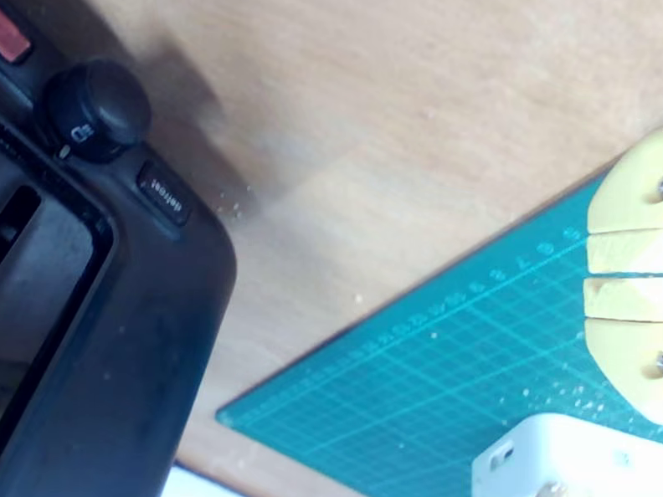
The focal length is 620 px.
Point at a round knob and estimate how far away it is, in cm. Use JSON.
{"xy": [96, 109], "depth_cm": 23.9}
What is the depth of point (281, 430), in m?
0.54
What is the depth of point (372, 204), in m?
0.33
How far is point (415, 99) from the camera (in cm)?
27.6
